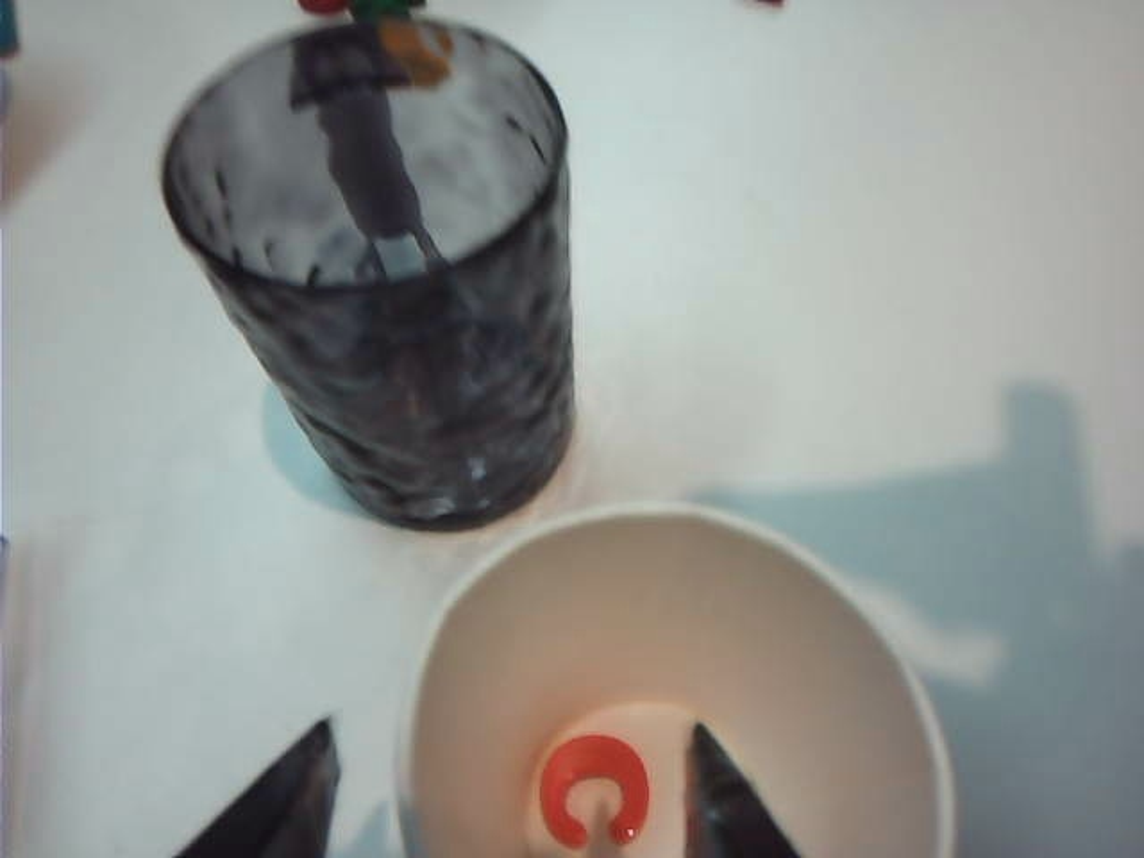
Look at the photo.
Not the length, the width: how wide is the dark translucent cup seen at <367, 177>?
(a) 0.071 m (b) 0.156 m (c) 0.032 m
(a)
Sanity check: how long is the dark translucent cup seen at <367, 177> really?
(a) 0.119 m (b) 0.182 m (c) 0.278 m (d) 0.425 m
(a)
